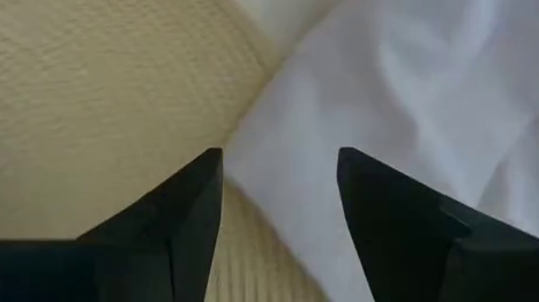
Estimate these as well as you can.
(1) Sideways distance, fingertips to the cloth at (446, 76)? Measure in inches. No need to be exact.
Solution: right 3
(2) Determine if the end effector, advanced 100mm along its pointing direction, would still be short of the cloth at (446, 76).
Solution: No
